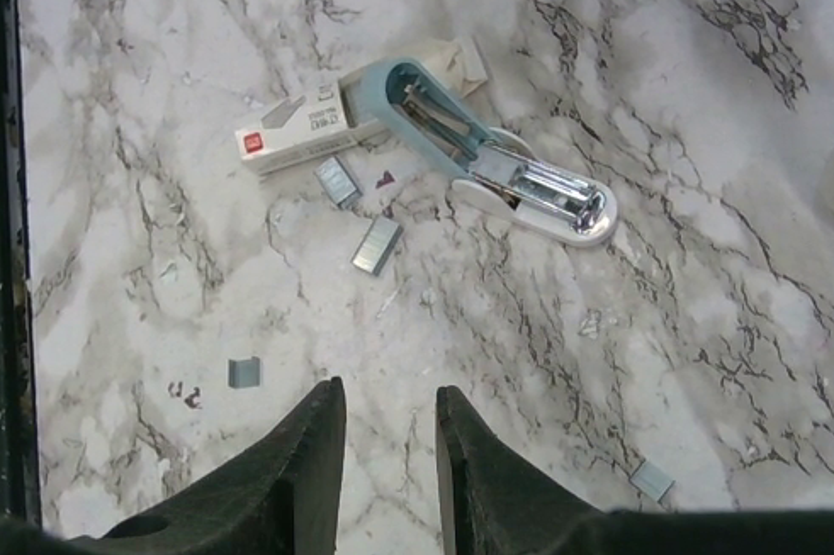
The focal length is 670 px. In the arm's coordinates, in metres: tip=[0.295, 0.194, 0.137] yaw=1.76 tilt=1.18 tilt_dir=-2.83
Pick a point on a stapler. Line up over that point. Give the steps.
Stapler: at (496, 173)
Where the gripper would land: (490, 451)
Offset right in the picture ≈ 0.012 m
Offset up in the picture ≈ 0.109 m
Picture right, in the arm's axes = (cos(yaw), sin(yaw)) = (cos(1.76), sin(1.76)) = (-0.188, 0.982)
Picture up, in the arm's axes = (-sin(yaw), cos(yaw)) = (-0.982, -0.188)
Move = offset right × picture right + offset up × picture up = 0.012 × (-0.188, 0.982) + 0.109 × (-0.982, -0.188) = (-0.109, -0.009) m
New position = tip + move = (0.295, 0.194) + (-0.109, -0.009) = (0.186, 0.185) m
Distance to move = √((-0.109)² + (-0.009)²) = 0.109 m
Lined up before moving (within 0.02 m)? 0.109 ≥ 0.02, so no
